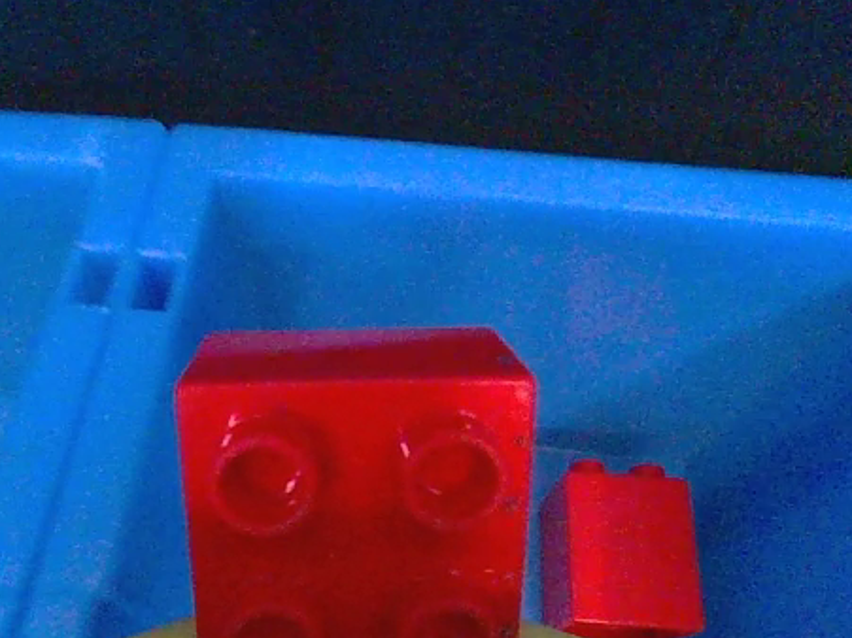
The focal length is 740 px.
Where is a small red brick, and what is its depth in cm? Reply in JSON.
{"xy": [622, 552], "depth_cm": 18.5}
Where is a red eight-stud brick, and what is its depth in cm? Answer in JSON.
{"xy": [352, 580], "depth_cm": 7.1}
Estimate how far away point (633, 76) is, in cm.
21.7
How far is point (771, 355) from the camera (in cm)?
15.9
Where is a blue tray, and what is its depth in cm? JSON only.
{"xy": [499, 221], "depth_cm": 13.8}
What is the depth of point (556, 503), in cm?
20.0
